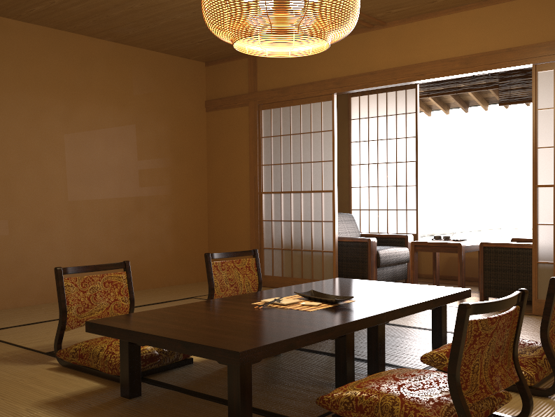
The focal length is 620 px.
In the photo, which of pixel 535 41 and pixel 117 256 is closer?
pixel 535 41

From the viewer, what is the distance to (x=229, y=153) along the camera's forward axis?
22.7 ft

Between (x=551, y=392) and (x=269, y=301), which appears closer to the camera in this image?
(x=551, y=392)

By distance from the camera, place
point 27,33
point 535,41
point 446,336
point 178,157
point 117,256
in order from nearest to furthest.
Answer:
point 446,336
point 535,41
point 27,33
point 117,256
point 178,157

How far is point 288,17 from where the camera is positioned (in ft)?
9.35

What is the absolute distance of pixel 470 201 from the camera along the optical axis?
43.2ft

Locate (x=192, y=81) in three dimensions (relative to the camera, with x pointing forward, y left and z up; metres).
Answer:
(7.03, 0.95, 1.42)

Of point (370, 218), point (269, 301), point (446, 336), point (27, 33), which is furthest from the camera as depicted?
point (370, 218)

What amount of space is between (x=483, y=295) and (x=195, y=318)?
331 centimetres

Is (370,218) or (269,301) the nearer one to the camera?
(269,301)

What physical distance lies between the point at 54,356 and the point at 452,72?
12.2 feet

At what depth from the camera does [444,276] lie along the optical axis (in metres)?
7.04

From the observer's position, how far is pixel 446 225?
13.2 meters

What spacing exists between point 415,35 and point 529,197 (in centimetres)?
808

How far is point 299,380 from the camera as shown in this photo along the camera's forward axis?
3096mm

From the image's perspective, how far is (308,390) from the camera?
115 inches

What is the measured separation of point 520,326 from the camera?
2.38 meters

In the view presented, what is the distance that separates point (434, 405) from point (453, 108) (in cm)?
722

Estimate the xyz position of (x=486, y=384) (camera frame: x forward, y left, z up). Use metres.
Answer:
(2.18, -0.74, -0.63)

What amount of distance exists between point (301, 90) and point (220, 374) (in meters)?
3.66

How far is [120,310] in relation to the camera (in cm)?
376

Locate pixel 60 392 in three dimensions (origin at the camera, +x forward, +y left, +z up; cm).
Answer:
(299, 103, -87)

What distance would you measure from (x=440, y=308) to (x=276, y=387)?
1.22 metres
